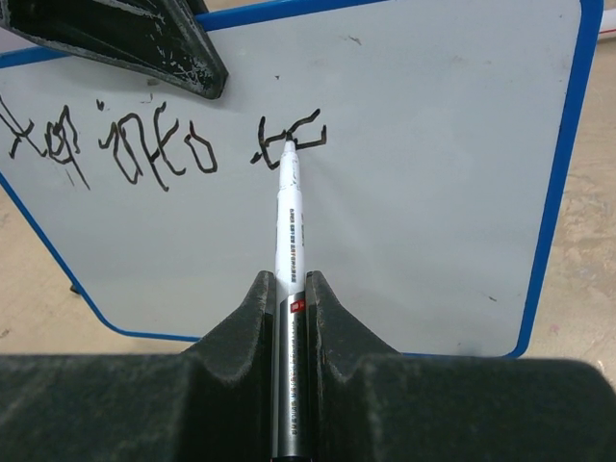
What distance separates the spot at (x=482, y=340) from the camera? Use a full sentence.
The depth of the spot at (x=482, y=340) is 236 millimeters.

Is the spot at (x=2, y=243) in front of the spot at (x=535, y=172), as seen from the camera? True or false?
false

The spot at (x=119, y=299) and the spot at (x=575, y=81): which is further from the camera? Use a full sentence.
In this photo, of the spot at (x=119, y=299) and the spot at (x=575, y=81), the more distant one is the spot at (x=119, y=299).

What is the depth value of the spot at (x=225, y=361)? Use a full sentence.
In camera coordinates, the spot at (x=225, y=361) has a depth of 72 millimeters.

